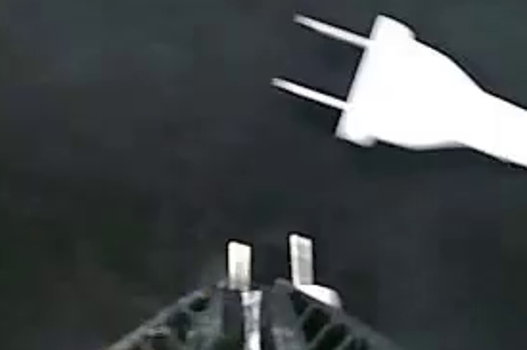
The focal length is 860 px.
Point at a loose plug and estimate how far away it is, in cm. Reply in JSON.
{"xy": [441, 102], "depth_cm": 16.5}
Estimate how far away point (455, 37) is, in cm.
16.8
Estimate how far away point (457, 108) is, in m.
0.165
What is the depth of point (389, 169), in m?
0.170
